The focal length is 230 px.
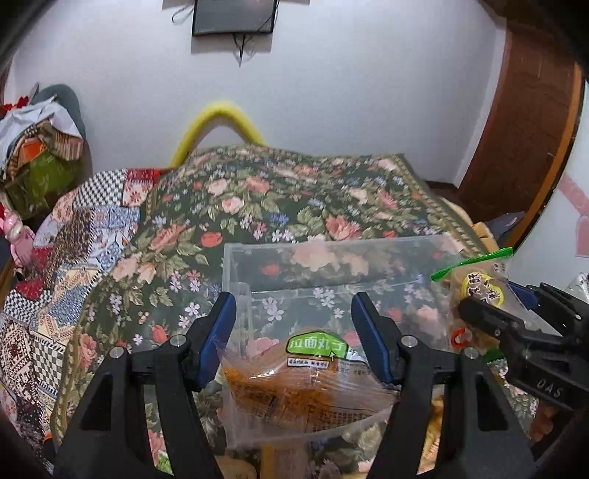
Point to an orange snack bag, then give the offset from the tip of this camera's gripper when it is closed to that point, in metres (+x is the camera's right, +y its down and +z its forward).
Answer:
[305,390], offset (0.004, 0.021, -0.061)

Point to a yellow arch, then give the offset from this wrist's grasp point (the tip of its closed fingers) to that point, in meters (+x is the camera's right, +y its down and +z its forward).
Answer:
(221, 110), offset (-0.397, -0.718, 0.898)

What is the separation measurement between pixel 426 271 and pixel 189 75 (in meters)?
1.29

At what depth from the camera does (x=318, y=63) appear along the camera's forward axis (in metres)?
0.96

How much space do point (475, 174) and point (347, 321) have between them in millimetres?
2193

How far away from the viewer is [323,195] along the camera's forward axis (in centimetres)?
39.6

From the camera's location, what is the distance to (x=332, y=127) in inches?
50.24

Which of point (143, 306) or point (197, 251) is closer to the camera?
point (143, 306)

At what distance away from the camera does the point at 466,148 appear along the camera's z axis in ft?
5.14

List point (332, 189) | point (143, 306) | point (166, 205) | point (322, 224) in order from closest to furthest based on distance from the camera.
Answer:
point (143, 306), point (322, 224), point (166, 205), point (332, 189)

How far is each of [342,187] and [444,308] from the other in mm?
314

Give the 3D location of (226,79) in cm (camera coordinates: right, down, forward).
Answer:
(-35.6, -82.7, 93.1)

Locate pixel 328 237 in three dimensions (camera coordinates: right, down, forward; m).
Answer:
(0.045, -0.001, 0.302)

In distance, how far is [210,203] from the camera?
0.33 meters

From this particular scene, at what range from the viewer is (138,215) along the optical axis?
1.832ft

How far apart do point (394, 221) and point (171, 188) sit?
41.7 cm

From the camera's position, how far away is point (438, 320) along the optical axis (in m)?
0.23

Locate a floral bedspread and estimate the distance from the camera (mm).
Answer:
(265, 199), 334 mm

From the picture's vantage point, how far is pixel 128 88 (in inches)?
30.12

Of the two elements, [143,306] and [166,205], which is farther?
[166,205]

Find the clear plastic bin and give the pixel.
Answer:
(331, 254)

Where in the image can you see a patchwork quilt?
(66, 265)
